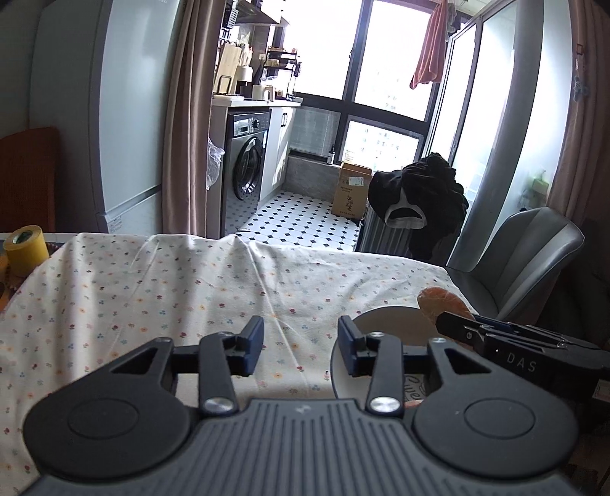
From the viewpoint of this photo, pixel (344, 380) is 24 centimetres away.
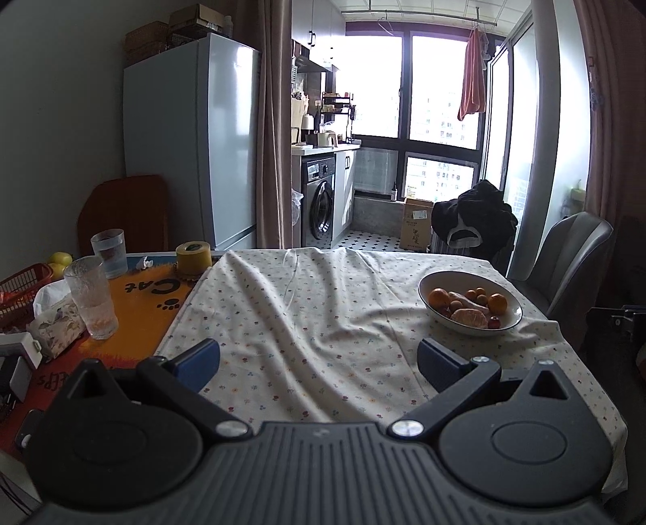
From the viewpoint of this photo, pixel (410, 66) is 236 centimetres away.
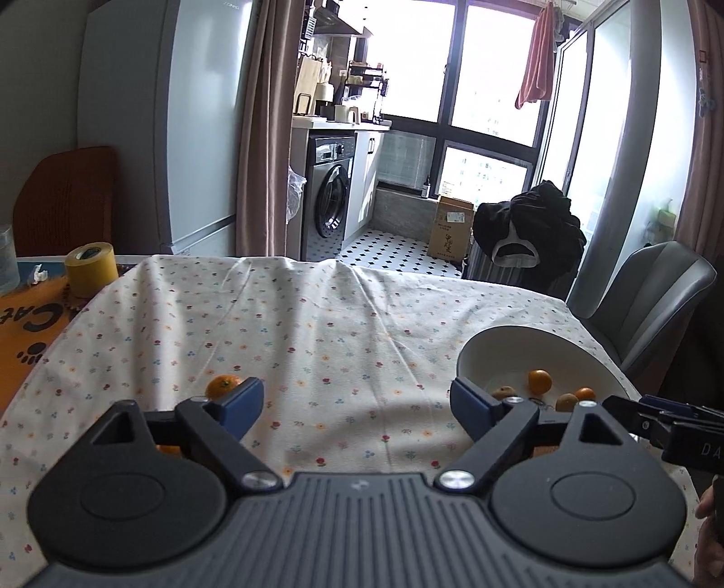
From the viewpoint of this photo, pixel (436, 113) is 240 centimetres away.
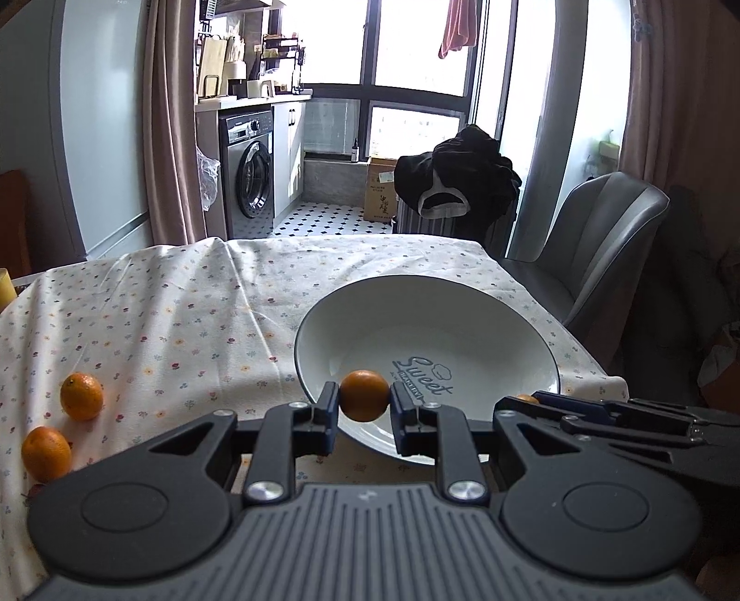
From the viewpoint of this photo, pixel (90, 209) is 70 centimetres away.
